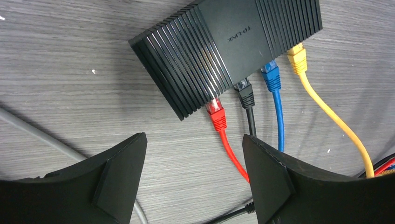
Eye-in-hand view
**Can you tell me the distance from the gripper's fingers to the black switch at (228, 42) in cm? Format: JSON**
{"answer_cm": 7.3}

